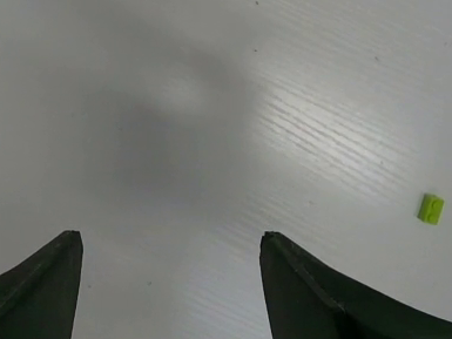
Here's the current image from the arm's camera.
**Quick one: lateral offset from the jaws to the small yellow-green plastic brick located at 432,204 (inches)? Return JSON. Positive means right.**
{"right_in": 6.1}

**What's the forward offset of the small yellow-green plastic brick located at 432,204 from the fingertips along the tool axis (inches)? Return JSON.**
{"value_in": 3.3}

